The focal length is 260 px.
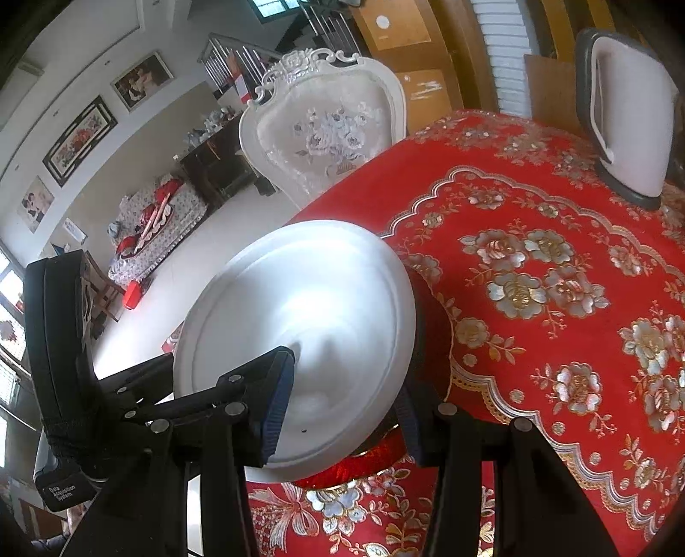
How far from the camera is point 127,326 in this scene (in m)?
2.28

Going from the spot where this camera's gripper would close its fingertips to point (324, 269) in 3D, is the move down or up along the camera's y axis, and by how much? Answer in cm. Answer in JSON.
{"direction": "up", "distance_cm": 5.0}

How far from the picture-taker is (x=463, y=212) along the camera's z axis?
0.939ft

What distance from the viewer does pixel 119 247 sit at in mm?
2531

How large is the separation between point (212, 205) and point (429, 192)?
3166 millimetres

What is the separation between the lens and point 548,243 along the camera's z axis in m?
0.21

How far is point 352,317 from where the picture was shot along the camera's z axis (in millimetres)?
155

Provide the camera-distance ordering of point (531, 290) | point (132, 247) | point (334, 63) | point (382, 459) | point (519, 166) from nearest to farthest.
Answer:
point (382, 459) < point (531, 290) < point (519, 166) < point (334, 63) < point (132, 247)

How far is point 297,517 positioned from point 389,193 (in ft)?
1.33

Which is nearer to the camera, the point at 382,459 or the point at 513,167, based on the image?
the point at 382,459

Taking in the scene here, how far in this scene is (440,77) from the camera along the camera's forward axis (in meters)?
0.69

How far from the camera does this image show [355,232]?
14.2cm

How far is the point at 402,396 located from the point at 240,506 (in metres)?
0.07

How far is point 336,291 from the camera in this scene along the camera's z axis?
0.534 feet

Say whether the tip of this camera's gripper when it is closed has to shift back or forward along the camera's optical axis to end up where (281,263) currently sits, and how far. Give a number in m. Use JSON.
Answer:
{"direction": "forward", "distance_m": 0.045}

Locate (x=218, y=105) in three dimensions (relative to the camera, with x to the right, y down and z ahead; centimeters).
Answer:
(-173.8, -265.2, 280.1)

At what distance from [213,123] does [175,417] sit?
3688 mm

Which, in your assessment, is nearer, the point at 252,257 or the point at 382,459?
the point at 382,459

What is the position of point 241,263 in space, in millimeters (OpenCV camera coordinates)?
(-68, -19, 175)

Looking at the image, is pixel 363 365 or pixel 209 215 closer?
pixel 363 365

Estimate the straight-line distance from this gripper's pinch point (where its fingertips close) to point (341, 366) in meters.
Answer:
0.02

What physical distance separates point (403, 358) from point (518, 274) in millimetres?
189

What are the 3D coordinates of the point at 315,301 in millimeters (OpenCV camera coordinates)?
(-16, 7, 173)

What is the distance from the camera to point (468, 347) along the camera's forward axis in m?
0.20

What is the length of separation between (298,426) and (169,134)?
159.53 inches

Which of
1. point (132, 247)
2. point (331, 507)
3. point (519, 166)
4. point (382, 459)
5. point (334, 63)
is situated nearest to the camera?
point (382, 459)

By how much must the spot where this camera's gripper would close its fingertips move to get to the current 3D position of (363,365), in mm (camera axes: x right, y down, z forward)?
(12, 3, 8)
